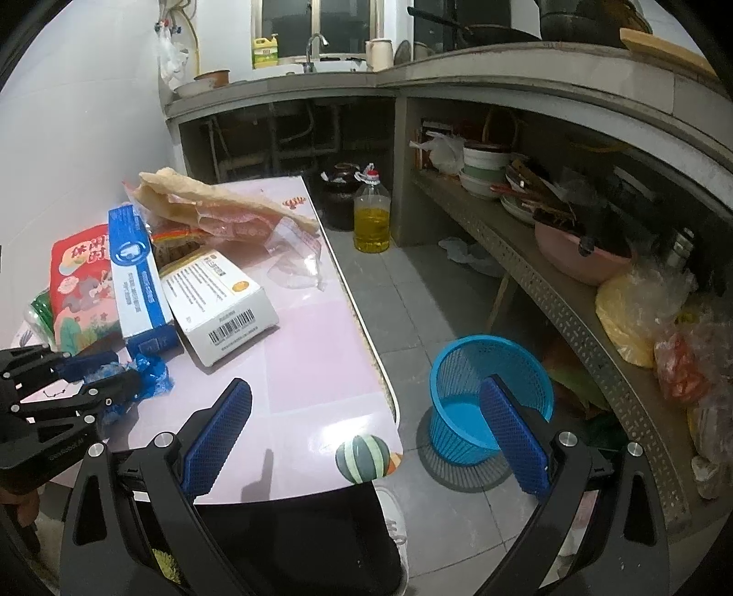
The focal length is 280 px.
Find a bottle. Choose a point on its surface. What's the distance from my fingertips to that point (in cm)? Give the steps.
Where the fingertips would meet: pixel (365, 380), depth ≈ 12.9 cm
Bottle: pixel (372, 201), depth ≈ 110.4 cm
Forward = object depth - fingertip depth = 110.4 - 12.9 = 97.5 cm
Right of the fingertips ≈ 3.6 cm
Down from the fingertips ≈ -44.6 cm
Distance = sqrt(forward^2 + right^2 + down^2) = sqrt(97.5^2 + 3.6^2 + (-44.6)^2) = 107.3 cm
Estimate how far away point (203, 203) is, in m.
0.232
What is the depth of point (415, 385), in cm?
71.1
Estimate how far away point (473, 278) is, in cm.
106.1
